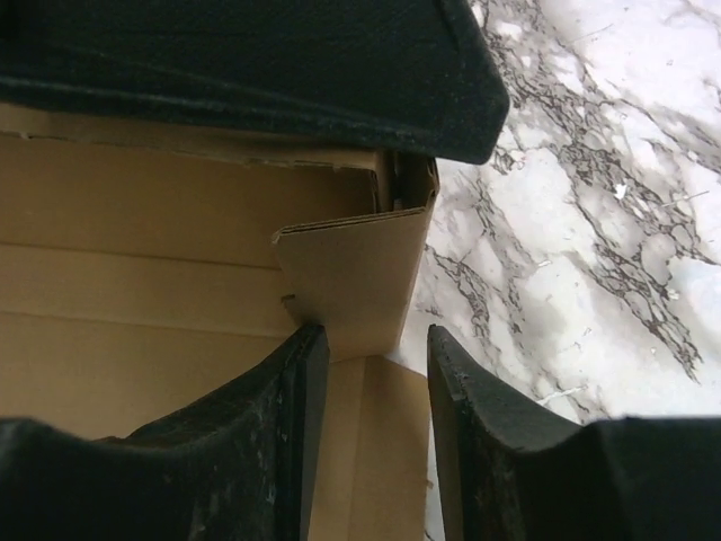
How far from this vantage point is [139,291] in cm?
21.2

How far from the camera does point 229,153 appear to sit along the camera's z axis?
9.2 centimetres

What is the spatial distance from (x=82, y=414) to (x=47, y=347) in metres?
0.032

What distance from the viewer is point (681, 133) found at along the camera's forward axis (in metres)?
0.242

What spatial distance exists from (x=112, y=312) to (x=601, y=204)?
0.737 feet

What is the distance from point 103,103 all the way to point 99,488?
45 mm

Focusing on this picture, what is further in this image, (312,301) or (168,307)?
(168,307)

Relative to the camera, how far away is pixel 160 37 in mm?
65

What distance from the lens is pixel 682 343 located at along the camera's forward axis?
202mm

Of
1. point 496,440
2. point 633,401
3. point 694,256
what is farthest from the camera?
point 694,256

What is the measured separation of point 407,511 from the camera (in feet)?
0.590

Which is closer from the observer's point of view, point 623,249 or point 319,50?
point 319,50

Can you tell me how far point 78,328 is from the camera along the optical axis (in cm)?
20.7

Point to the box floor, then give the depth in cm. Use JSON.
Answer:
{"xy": [82, 339], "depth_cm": 20.5}

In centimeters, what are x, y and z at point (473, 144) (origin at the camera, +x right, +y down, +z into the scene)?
(1.9, -2.1, 8.1)

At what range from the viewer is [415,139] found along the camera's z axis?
0.256 feet

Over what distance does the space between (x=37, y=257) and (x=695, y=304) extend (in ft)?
0.951

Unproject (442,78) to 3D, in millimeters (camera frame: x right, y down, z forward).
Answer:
(13, -29, 74)
